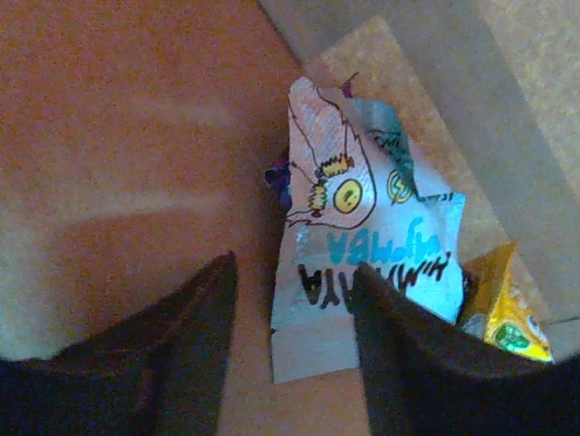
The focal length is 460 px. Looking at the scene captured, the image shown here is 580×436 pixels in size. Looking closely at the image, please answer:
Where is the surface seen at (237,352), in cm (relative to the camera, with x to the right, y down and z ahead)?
(-1.7, 4.4, 15.0)

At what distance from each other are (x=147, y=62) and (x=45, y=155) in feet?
0.157

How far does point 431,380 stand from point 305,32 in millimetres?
182

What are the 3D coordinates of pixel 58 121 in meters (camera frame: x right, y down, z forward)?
(-0.065, -0.027, 0.129)

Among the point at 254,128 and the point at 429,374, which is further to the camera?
the point at 254,128

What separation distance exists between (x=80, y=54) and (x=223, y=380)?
106 mm

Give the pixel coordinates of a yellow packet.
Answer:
(498,305)

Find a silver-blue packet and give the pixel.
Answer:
[363, 223]

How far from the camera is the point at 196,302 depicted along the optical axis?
0.104 m

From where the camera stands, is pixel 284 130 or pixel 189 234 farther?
pixel 284 130

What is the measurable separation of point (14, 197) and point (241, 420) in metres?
0.093

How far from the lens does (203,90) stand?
16.4 centimetres

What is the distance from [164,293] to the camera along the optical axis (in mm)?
138

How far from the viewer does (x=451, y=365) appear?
0.217 feet

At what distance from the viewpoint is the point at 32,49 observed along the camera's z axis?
0.128 m

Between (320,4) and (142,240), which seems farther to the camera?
(320,4)

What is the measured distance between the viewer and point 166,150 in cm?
14.9

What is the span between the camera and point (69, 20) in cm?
13.7

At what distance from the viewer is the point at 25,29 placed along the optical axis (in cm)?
12.8
